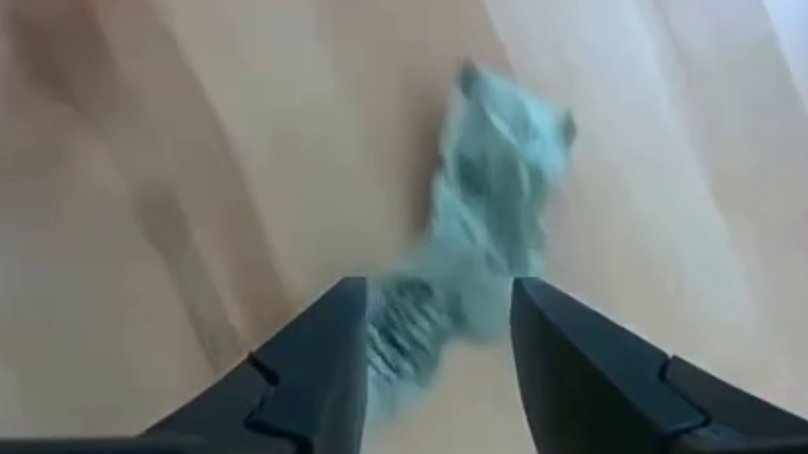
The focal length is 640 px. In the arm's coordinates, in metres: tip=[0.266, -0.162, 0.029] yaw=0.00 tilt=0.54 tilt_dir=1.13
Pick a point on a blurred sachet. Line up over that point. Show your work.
Blurred sachet: at (476, 227)
Going straight down, the gripper lands at: (403, 304)
Gap right in the picture ≈ 0.018 m
Gap up in the picture ≈ 0.018 m
Picture right, in the arm's axes = (cos(yaw), sin(yaw)) = (cos(0.00), sin(0.00)) = (1.000, 0.000)
Picture up, in the arm's axes = (-sin(yaw), cos(yaw)) = (0.000, 1.000)
Move = gap right × picture right + gap up × picture up = 0.018 × (1.000, 0.000) + 0.018 × (0.000, 1.000) = (0.018, 0.018) m
Target = tip + move = (0.266, -0.162) + (0.018, 0.018) = (0.284, -0.144) m
Length of the move = √(0.018² + 0.018²) = 0.025 m
Lined up before the move (within 0.02 m)? 0.025 ≥ 0.02, so no
